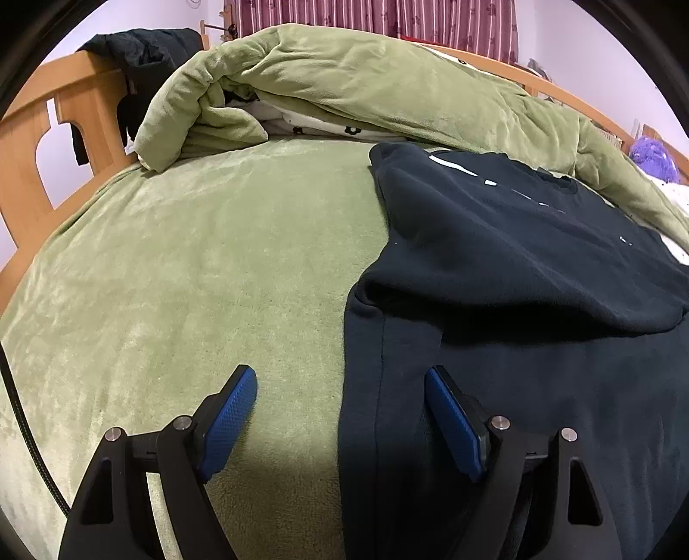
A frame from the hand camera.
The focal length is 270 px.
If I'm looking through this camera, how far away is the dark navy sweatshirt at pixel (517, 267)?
0.107 m
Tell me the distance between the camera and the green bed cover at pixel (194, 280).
0.165 m
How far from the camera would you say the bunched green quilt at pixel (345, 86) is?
0.328 m
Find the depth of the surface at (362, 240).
0.188 m
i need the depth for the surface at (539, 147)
0.341 m
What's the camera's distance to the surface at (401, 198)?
0.184 m
